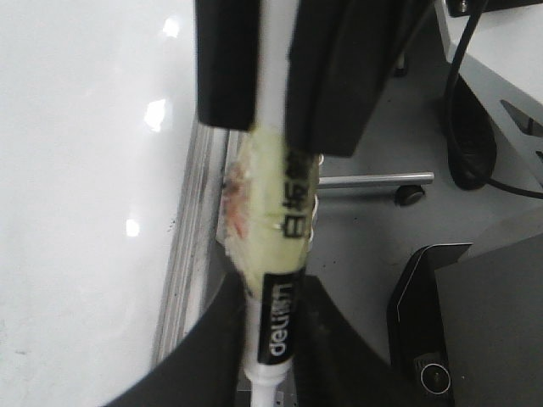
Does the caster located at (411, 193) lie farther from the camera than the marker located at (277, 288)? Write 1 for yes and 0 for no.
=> 1
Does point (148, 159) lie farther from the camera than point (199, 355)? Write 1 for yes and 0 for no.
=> 1
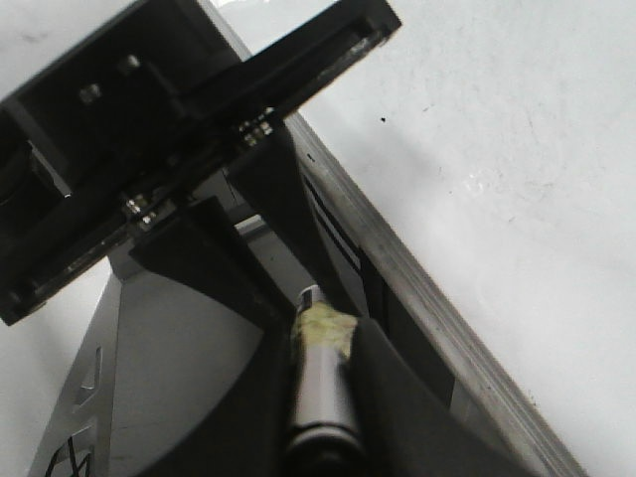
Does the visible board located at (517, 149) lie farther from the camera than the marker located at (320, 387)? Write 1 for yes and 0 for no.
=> 1
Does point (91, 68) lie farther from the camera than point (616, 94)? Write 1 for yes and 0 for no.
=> 0
